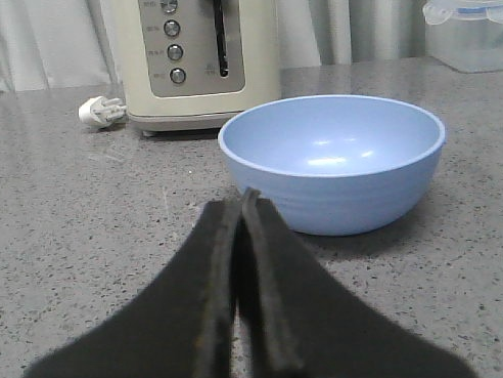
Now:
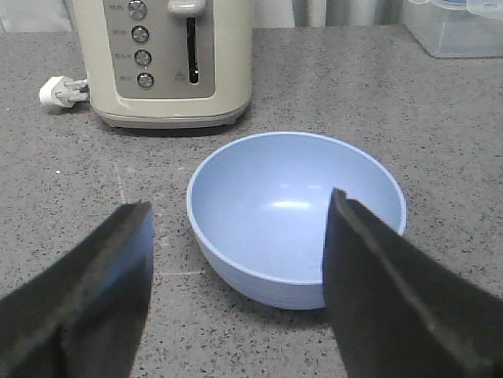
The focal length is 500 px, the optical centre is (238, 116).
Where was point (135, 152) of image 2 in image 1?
[170, 151]
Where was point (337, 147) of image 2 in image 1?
[369, 102]
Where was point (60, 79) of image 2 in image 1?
[99, 98]
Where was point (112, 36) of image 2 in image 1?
[146, 33]
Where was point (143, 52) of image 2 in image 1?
[175, 47]
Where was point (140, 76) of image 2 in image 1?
[173, 72]
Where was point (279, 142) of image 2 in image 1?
[310, 107]
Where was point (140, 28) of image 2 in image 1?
[172, 22]
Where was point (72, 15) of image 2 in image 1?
[110, 67]
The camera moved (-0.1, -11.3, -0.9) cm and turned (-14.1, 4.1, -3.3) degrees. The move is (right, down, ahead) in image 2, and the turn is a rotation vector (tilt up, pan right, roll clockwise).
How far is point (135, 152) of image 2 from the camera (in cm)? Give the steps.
Same point in image 1: (170, 151)
Lens distortion: small
Without the rotation = (170, 151) rotated by (14.1, -4.1, 3.3) degrees = (133, 21)
Disparity in y = 21 − 152 = -131 px
Pixels from centre = 21 − 116 = -95 px
Depth = (focal length × move down − pixels from centre × move ahead) / disparity = (500 × (-11.3) − (-95) × (-0.9)) / (-131) = (-5650 − 85.5) / (-131) = -5735.5 / (-131) = 43.8 cm
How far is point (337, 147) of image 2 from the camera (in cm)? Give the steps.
Same point in image 1: (369, 102)
Lens distortion: small
Without the rotation = (369, 102) rotated by (14.1, -4.1, 3.3) degrees = (339, -16)
Disparity in y = -16 − 147 = -163 px
Pixels from centre = -16 − 116 = -132 px
Depth = (focal length × move down − pixels from centre × move ahead) / disparity = (500 × (-11.3) − (-132) × (-0.9)) / (-163) = (-5650 − 118.8) / (-163) = -5768.8 / (-163) = 35.4 cm
